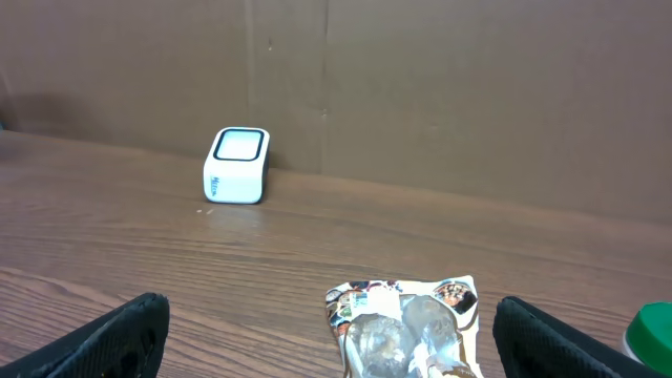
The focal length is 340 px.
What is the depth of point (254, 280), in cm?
37.3
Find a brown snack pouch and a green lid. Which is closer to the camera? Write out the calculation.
Brown snack pouch: pixel (402, 321), depth: about 29.5 cm
Green lid: pixel (649, 330), depth: about 23.5 cm
Depths: 23.5 < 29.5
Answer: green lid
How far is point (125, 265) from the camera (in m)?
0.385
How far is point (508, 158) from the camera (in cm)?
55.7
